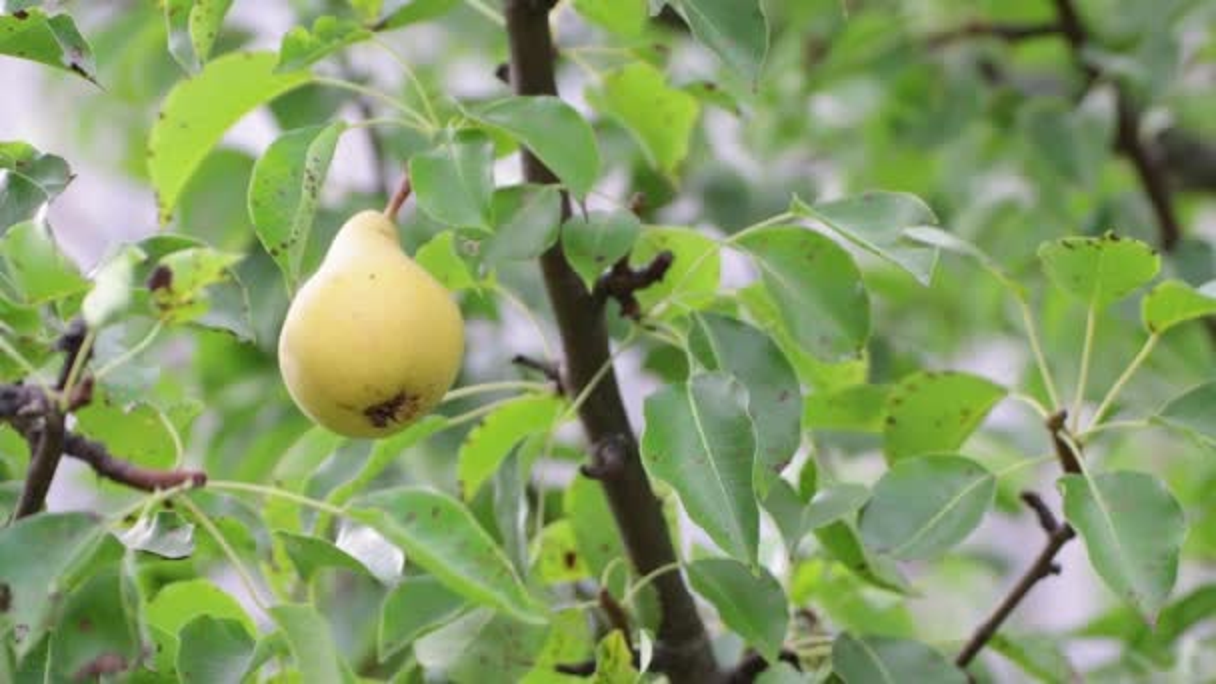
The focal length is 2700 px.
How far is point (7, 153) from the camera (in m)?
0.915
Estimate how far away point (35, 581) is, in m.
0.812
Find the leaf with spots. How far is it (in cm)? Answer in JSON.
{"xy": [709, 457], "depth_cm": 91.7}
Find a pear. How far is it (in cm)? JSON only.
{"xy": [371, 335], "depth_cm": 90.0}
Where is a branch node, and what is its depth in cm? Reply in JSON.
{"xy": [633, 283], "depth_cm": 100.6}
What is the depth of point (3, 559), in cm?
81.5
